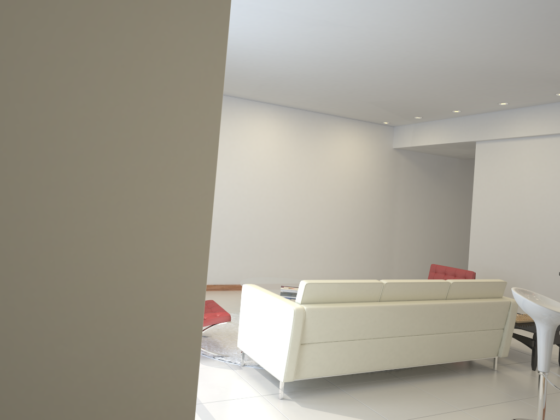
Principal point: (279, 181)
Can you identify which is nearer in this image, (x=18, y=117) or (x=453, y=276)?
(x=18, y=117)

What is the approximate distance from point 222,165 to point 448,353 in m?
4.63

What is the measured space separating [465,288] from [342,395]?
1.58 metres

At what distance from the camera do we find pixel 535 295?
147 inches

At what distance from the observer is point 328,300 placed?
386cm

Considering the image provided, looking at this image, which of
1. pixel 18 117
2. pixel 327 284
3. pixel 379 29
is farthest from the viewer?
pixel 379 29

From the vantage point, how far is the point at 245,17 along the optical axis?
14.7ft

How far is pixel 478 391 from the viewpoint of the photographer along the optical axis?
4257 millimetres

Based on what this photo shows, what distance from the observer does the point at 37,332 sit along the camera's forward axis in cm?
144

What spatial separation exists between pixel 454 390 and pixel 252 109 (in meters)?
5.37

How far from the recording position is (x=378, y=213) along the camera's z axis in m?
9.42

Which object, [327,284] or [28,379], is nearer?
[28,379]

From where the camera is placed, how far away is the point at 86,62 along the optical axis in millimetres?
1508

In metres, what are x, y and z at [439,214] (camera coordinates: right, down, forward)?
(3.36, 0.69, 10.19)

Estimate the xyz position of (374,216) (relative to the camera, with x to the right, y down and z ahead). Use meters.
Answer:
(1.84, 0.69, 9.38)

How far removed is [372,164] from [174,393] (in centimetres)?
808

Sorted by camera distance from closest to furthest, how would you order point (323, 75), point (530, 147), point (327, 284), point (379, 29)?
1. point (327, 284)
2. point (379, 29)
3. point (323, 75)
4. point (530, 147)

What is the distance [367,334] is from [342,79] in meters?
3.53

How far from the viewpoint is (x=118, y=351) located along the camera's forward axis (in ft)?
5.10

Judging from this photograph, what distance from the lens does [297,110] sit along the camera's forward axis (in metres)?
8.58

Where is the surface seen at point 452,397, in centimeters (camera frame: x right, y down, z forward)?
(145, 181, 406)

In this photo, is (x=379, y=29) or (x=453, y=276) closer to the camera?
(x=379, y=29)

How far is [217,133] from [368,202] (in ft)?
25.8
